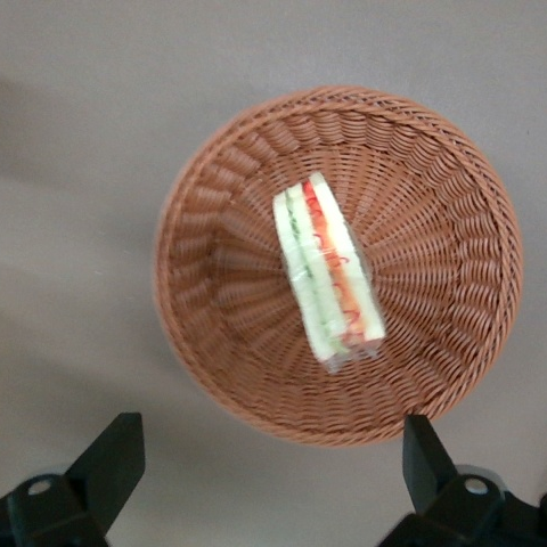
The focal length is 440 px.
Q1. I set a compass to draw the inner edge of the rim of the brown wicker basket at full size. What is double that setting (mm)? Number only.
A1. 273

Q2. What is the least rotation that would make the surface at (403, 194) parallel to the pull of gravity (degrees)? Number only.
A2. 86

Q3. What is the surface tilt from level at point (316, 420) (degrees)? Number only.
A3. 54

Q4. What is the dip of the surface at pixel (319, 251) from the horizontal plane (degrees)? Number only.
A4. 46

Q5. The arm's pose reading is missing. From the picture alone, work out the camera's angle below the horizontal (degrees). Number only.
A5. 76

